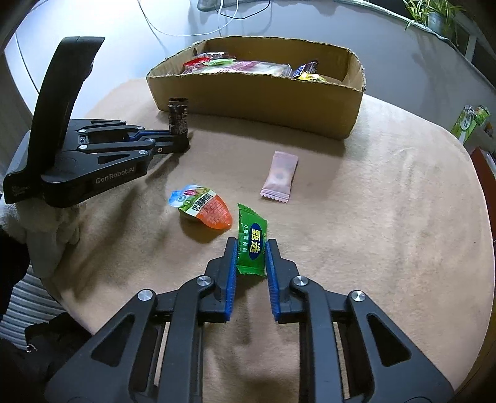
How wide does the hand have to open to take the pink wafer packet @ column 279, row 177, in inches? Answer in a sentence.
The physical width of the pink wafer packet @ column 279, row 177 comes out to 0.8 inches.
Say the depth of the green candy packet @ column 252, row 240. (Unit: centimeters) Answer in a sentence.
The camera sees the green candy packet @ column 252, row 240 at a depth of 11.3 centimeters.
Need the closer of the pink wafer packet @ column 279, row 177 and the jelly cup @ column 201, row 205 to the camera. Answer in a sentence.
Of the pink wafer packet @ column 279, row 177 and the jelly cup @ column 201, row 205, nearest the camera position is the jelly cup.
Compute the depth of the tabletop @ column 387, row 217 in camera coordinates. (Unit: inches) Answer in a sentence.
Measured from the camera, the tabletop @ column 387, row 217 is 5.1 inches away.
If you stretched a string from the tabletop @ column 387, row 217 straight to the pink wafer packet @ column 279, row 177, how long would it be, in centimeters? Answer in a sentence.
The Euclidean distance from the tabletop @ column 387, row 217 to the pink wafer packet @ column 279, row 177 measures 10.1 centimeters.
